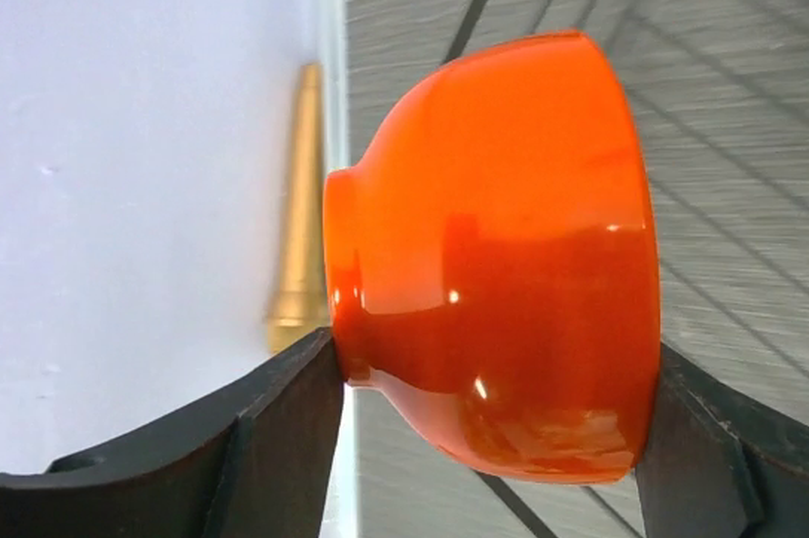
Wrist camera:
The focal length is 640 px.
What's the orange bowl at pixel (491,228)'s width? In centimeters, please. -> Somewhere near 6.3 cm.
